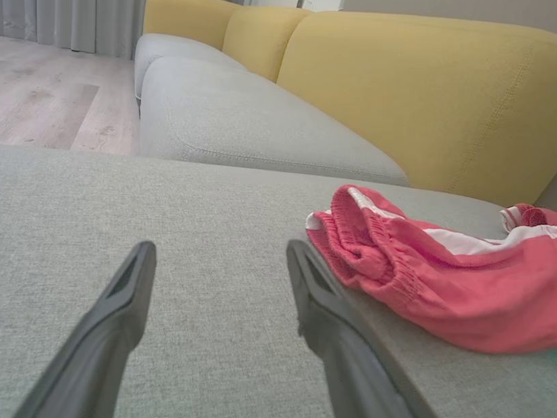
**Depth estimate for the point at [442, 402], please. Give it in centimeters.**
19.5 centimeters

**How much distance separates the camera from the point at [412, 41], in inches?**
36.1 inches

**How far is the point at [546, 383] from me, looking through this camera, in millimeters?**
240 millimeters

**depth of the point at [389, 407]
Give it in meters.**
0.060 meters

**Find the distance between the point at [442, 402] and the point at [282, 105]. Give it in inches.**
32.2 inches

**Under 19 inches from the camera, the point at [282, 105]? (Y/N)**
N

